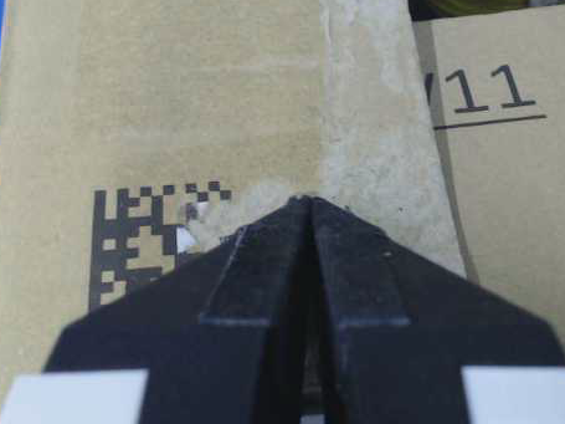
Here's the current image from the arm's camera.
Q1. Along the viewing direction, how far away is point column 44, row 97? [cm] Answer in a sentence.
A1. The camera sees point column 44, row 97 at a depth of 19.8cm.

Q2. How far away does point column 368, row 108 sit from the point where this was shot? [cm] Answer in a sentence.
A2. The camera is separated from point column 368, row 108 by 19.4cm.

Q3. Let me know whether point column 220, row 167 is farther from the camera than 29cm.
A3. No.

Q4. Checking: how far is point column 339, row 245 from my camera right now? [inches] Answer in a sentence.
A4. The distance between the lens and point column 339, row 245 is 5.0in.

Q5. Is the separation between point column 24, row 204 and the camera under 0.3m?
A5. Yes.

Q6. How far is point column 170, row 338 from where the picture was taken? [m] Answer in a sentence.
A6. Relative to the camera, point column 170, row 338 sits at a depth of 0.094m.

